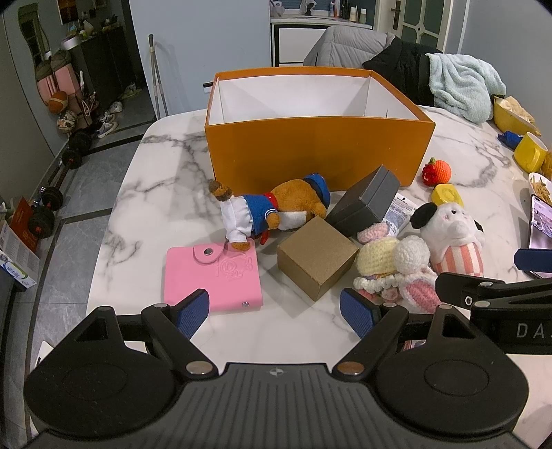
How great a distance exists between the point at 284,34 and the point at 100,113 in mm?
2034

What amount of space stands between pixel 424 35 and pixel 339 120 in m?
1.614

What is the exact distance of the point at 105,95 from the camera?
2.121 metres

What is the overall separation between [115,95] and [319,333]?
11.064 feet

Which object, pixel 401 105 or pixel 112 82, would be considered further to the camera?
pixel 112 82

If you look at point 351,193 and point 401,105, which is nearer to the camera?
point 351,193

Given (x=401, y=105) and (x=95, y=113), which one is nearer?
(x=401, y=105)

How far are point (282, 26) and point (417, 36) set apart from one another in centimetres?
93.8

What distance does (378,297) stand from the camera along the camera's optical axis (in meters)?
0.230

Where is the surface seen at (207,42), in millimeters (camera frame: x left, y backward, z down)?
(464, -1354, -1271)

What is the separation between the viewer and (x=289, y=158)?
298mm

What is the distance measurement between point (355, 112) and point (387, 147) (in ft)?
0.708

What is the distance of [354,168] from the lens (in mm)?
316

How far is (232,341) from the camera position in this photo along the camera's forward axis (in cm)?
23.7

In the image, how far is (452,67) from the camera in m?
0.537

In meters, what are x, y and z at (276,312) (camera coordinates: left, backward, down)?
(0.000, -0.256, 0.083)

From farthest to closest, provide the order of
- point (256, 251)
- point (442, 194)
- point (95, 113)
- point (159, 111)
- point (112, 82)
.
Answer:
point (112, 82)
point (95, 113)
point (159, 111)
point (442, 194)
point (256, 251)

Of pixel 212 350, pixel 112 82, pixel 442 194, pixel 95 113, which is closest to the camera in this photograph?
pixel 212 350

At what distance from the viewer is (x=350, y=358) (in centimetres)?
6.4

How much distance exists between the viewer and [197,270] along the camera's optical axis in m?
0.265

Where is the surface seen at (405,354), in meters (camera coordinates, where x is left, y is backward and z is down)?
(-0.037, -0.061, 0.035)

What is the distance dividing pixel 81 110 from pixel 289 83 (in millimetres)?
2540

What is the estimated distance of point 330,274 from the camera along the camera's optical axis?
0.762ft
